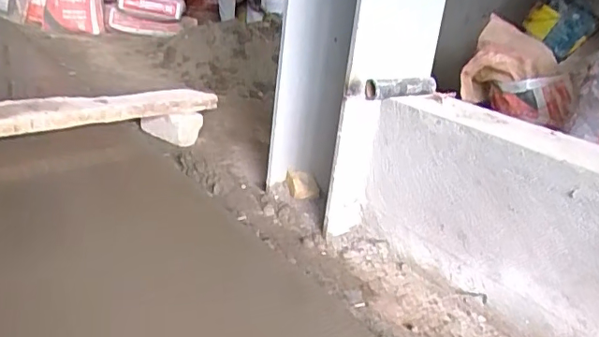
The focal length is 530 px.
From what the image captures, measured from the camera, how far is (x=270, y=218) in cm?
134.6

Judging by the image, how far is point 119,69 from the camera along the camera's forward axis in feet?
9.00

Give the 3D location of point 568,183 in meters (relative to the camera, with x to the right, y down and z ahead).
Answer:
(0.460, 0.026, 0.901)

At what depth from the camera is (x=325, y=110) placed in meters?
1.69

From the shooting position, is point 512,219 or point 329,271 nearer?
point 512,219

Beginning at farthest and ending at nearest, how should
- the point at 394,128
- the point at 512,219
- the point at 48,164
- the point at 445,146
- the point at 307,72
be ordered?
1. the point at 307,72
2. the point at 48,164
3. the point at 394,128
4. the point at 445,146
5. the point at 512,219

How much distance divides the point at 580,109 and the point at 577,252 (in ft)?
3.74

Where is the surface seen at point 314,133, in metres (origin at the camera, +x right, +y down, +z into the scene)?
(0.047, -0.115, 1.725)

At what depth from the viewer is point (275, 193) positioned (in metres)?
1.42

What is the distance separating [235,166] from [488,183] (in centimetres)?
83.2

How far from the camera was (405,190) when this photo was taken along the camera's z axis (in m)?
1.24

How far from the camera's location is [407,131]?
46.54 inches

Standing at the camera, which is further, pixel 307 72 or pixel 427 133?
pixel 307 72

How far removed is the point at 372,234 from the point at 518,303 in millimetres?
367

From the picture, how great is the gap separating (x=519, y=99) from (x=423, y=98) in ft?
4.17

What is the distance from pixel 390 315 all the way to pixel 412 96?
1.671 feet

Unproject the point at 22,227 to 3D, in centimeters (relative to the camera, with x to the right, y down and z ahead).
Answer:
(-68.7, 14.5, 131.1)

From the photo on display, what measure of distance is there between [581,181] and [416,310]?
39.4 centimetres

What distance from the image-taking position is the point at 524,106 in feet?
7.67

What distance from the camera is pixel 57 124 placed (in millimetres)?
1464

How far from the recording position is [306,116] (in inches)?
66.07

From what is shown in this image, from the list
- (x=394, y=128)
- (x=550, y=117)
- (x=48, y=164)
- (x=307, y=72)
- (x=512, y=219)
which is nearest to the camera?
(x=512, y=219)

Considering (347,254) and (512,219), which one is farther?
(347,254)
